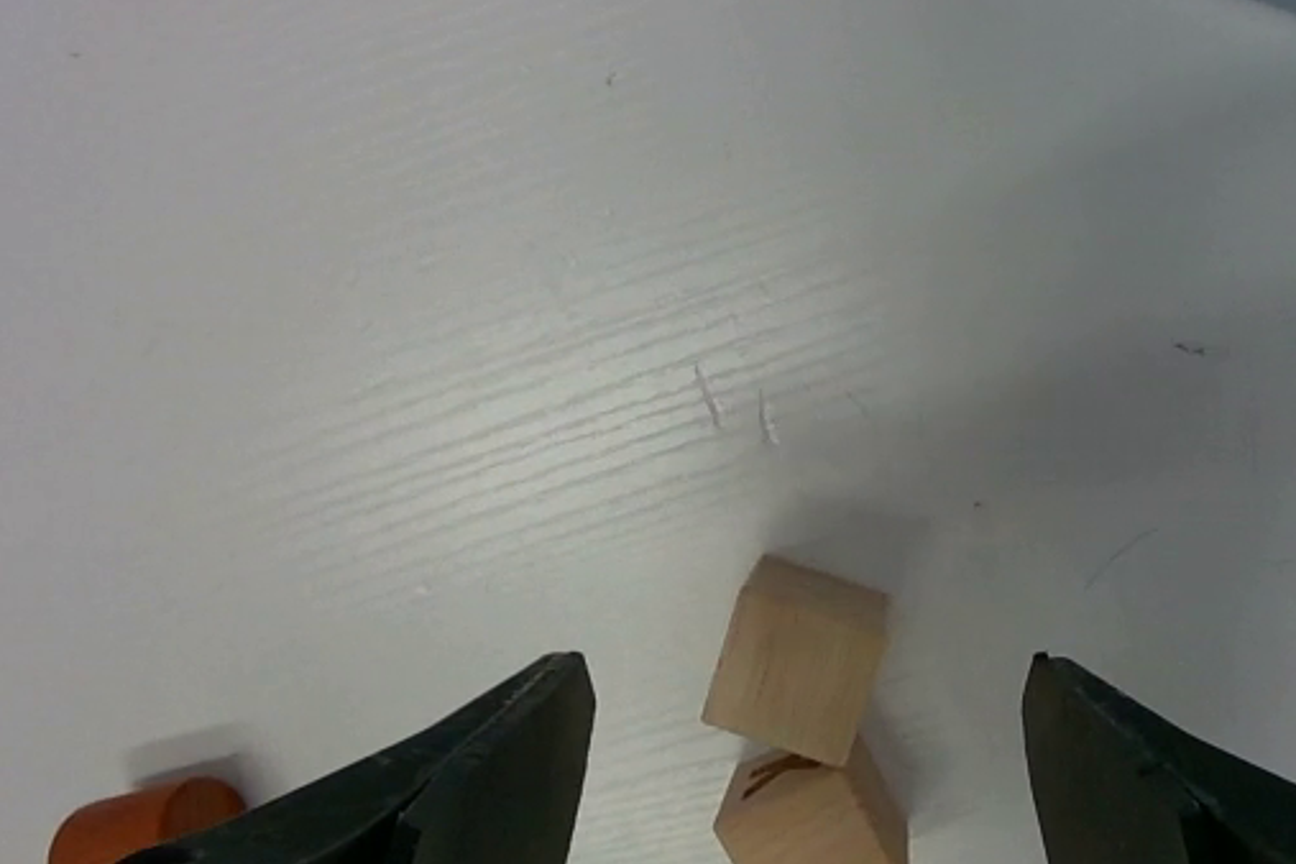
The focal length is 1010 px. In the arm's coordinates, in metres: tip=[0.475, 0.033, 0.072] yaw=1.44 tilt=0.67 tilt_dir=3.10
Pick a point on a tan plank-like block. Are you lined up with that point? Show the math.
Tan plank-like block: pixel (801, 655)
Where the gripper would land if lowered straight down: (823, 598)
Error right in the image ≈ -0.004 m
Error up in the image ≈ -0.010 m
Image right, in the arm's axes = (cos(yaw), sin(yaw)) = (cos(1.44), sin(1.44)) = (0.130, 0.991)
Image up, in the arm's axes = (-sin(yaw), cos(yaw)) = (-0.991, 0.130)
Move = error right · image right + error up · image up = -0.004 · (0.130, 0.991) + (-0.010) · (-0.991, 0.130) = (0.009, -0.005) m
New position = tip + move = (0.475, 0.033) + (0.009, -0.005) = (0.484, 0.028) m
Length of the move = √(0.009² + (-0.005)²) = 0.010 m
Lined up (within 0.02 m)? 0.010 < 0.02, so yes
